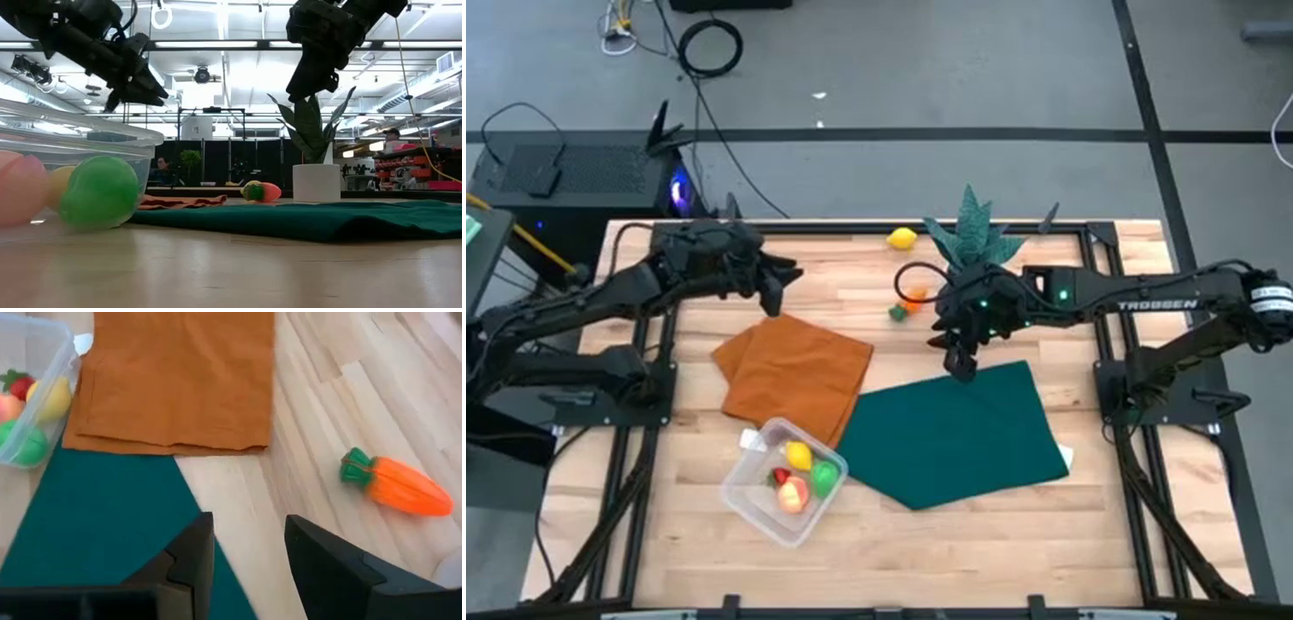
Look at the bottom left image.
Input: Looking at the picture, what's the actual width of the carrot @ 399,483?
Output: Approximately 0.04 metres
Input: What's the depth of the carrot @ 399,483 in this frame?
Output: Approximately 0.24 metres
